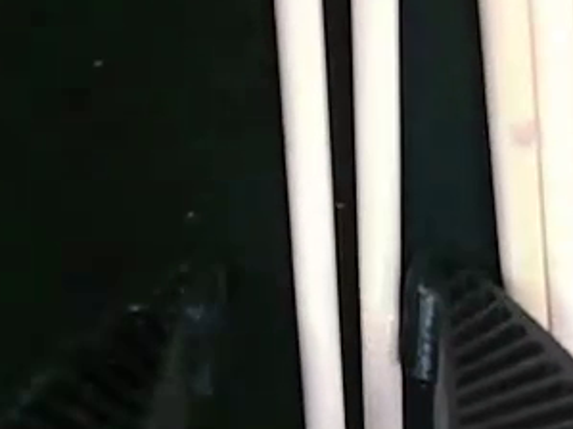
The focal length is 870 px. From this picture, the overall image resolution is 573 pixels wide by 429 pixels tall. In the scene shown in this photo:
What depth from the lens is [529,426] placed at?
96 millimetres

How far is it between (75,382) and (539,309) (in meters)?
0.063

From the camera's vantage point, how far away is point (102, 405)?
0.101 meters

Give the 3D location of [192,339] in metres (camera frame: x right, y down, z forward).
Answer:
(-0.012, 0.016, 0.115)

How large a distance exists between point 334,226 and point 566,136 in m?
0.032

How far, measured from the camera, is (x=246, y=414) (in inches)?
5.10

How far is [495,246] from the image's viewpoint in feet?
0.393

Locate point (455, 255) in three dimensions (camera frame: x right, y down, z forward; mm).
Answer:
(23, 6, 120)

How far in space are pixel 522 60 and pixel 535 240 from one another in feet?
0.082

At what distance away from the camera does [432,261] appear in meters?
0.120

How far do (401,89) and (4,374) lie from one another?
6.9cm

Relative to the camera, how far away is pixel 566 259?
11.8 cm

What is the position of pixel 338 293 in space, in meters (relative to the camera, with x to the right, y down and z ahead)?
(0.007, 0.011, 0.122)

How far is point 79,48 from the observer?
10.9cm

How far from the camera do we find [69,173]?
115 mm

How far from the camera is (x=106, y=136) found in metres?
0.114
